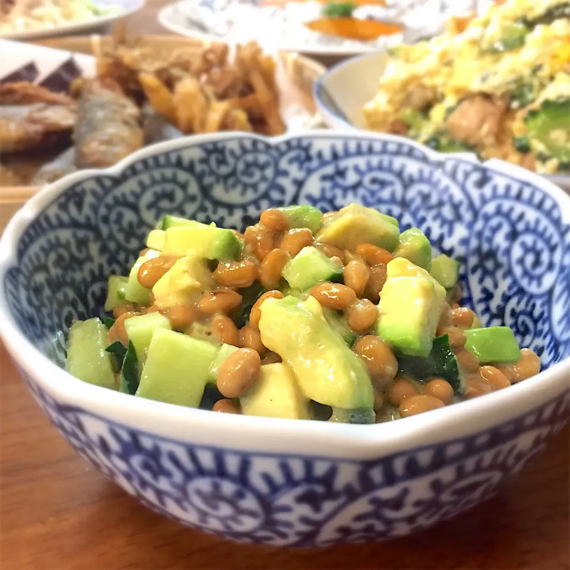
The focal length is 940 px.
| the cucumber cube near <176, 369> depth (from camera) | 208 millimetres |
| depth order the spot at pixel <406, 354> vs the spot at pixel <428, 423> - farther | the spot at pixel <406, 354> |
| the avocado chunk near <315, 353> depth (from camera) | 201 millimetres |
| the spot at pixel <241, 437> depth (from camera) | 175 millimetres |
